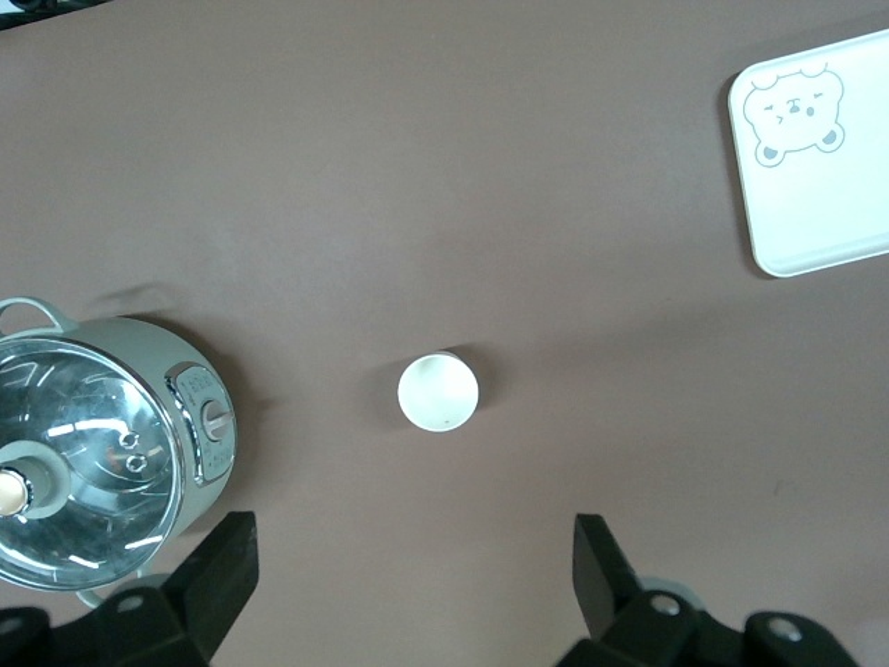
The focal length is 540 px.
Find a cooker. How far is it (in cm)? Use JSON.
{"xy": [104, 450], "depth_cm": 54.0}
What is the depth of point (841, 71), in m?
0.548
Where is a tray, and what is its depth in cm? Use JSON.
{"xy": [820, 195], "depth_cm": 56.4}
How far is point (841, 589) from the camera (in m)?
0.626
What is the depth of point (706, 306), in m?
0.587
